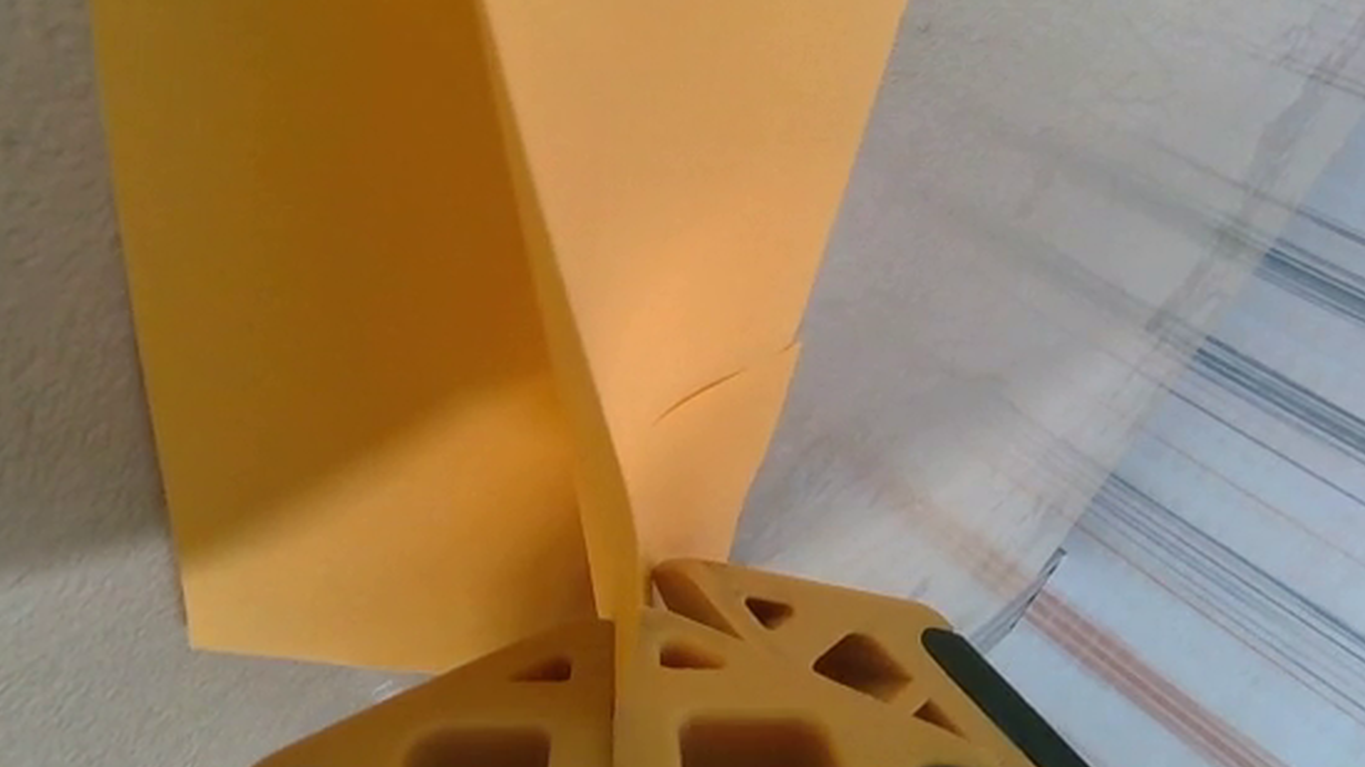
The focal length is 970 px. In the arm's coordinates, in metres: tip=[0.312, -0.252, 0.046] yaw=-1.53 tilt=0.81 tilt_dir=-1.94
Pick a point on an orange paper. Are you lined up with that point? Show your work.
Orange paper: pixel (497, 16)
Going straight down, the gripper lands at: (449, 496)
Offset right in the image ~ 0.013 m
Offset up in the image ~ 0.053 m
Image right, in the arm's axes = (cos(yaw), sin(yaw)) = (cos(-1.53), sin(-1.53)) = (0.041, -0.999)
Image up, in the arm's axes = (-sin(yaw), cos(yaw)) = (0.999, 0.041)
Move = offset right * image right + offset up * image up = 0.013 * (0.041, -0.999) + 0.053 * (0.999, 0.041) = (0.053, -0.011) m
Target = tip + move = (0.312, -0.252) + (0.053, -0.011) = (0.365, -0.263) m
Length of the move = sqrt(0.053**2 + (-0.011)**2) = 0.054 m
Lined up (within 0.02 m)? 0.054 >= 0.02, so no
